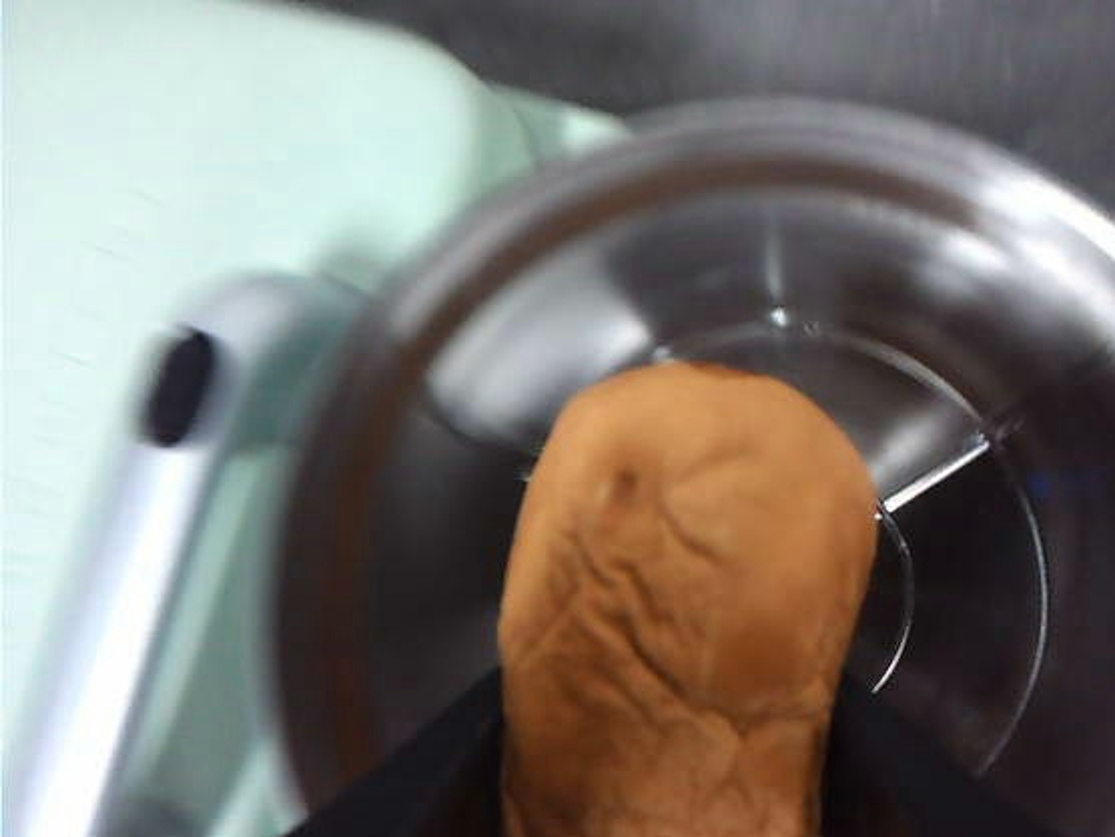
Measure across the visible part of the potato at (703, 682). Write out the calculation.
Real span ≈ 4.0 cm
Edge pixels: (499, 648), (834, 704)
Apparent span = √((834 - 499)² + (704 - 648)²) = 340 px
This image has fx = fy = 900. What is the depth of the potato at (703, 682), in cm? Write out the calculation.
Distance from the camera = focal length · real span / apparent span = 900 · 4.0 / 340 = 10.6 cm
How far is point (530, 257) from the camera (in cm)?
14.3
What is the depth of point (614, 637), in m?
0.104
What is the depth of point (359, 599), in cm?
15.0
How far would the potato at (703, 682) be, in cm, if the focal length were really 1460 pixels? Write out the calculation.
Distance from the camera = focal length · real span / apparent span = 1460 · 4.0 / 340 = 17.2 cm
